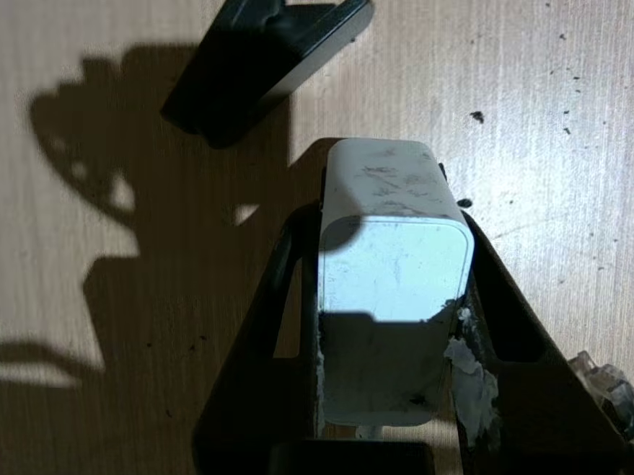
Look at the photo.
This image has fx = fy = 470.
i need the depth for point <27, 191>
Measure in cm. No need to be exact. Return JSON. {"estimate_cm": 14}
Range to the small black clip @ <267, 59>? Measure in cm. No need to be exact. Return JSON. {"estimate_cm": 12}
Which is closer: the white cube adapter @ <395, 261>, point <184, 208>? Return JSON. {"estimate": "white cube adapter @ <395, 261>"}
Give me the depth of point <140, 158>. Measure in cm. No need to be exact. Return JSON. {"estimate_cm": 14}
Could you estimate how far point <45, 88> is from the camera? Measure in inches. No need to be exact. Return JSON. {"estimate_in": 5}
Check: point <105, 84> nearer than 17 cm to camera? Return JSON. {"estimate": true}
